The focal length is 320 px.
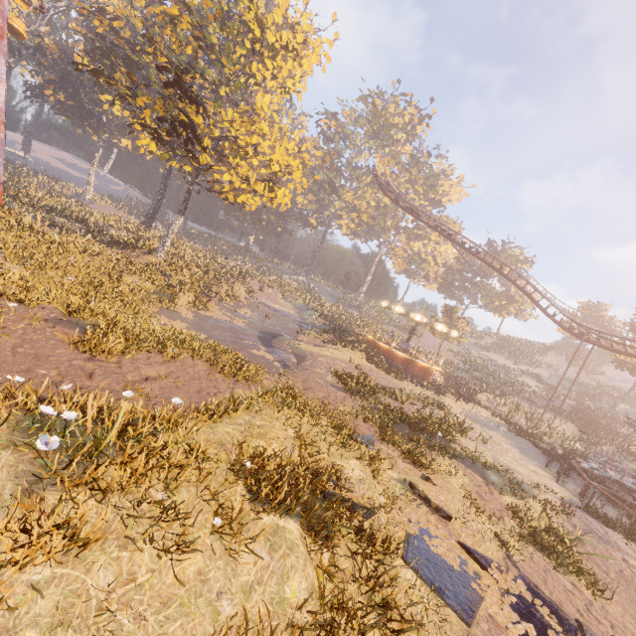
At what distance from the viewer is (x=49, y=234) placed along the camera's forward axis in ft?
57.7

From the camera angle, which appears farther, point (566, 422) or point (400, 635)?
point (566, 422)

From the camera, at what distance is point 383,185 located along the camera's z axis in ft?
133

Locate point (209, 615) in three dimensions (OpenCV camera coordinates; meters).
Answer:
(-1.27, 3.47, 3.71)

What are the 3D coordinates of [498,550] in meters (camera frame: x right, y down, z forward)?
(4.28, 5.50, 7.54)

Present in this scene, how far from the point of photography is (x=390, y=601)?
16.5ft

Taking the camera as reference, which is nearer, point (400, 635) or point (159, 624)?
point (159, 624)

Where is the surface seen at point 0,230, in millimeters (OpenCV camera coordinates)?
(-14945, -4140, 14969)

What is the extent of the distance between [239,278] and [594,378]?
61564mm

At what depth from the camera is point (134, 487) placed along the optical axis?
4.25 metres

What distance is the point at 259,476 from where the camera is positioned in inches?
221

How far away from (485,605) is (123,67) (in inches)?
1688

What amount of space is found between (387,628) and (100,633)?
11.5 ft

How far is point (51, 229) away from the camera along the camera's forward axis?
63.5ft

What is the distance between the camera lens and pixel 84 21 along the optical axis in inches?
1729

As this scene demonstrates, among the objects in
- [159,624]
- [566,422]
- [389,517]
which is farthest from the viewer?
[566,422]

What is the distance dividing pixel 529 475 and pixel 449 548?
32.0 feet

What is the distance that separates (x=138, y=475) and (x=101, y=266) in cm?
1584

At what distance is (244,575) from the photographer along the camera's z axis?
437cm

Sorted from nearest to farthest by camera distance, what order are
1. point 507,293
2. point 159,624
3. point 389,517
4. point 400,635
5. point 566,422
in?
point 159,624
point 400,635
point 389,517
point 566,422
point 507,293

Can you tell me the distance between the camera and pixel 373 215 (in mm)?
65875

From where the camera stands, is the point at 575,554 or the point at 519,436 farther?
the point at 519,436

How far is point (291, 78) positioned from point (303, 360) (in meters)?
20.1
